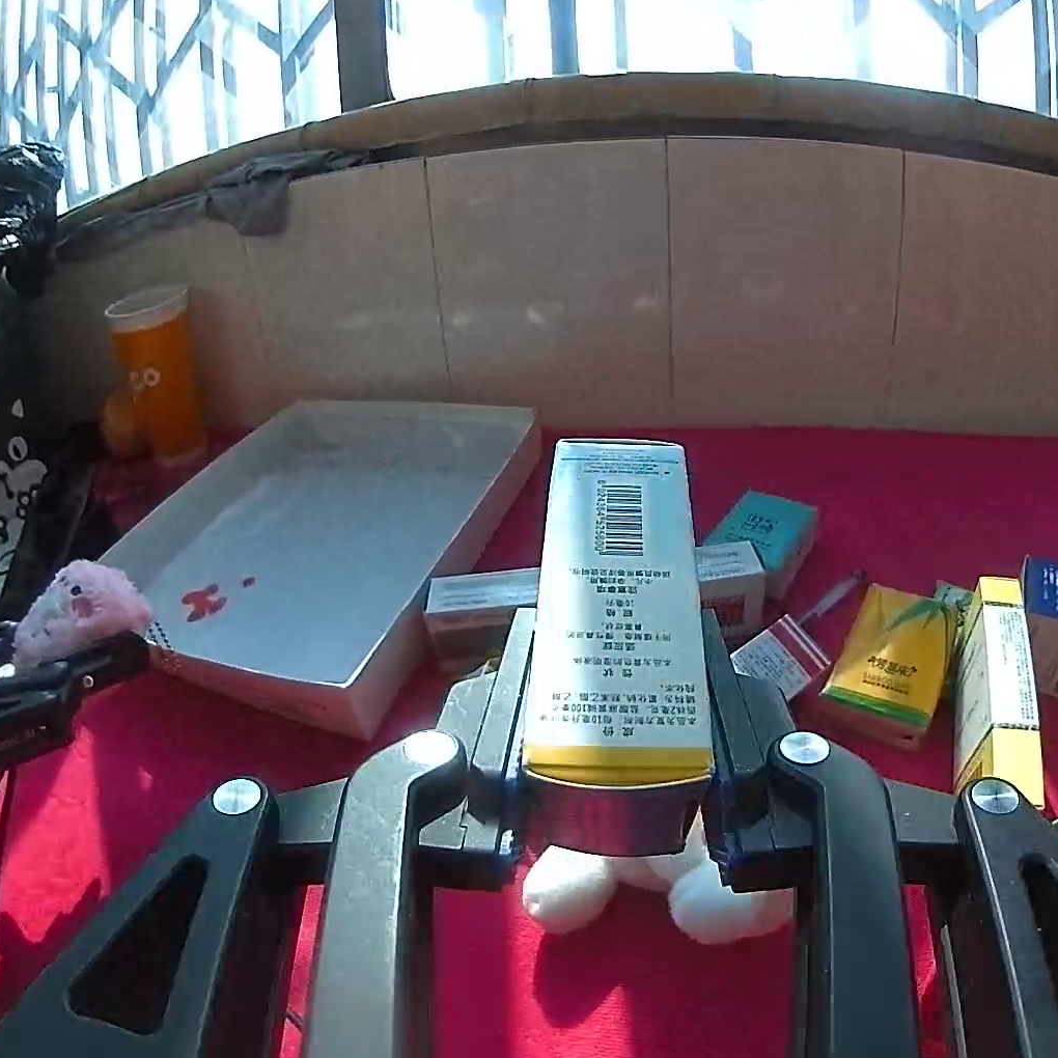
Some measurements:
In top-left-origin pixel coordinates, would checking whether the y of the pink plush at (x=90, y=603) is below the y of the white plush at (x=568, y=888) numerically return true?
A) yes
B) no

A

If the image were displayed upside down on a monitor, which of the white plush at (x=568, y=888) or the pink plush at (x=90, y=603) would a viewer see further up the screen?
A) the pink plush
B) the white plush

B

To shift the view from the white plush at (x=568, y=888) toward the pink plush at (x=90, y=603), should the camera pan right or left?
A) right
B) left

B

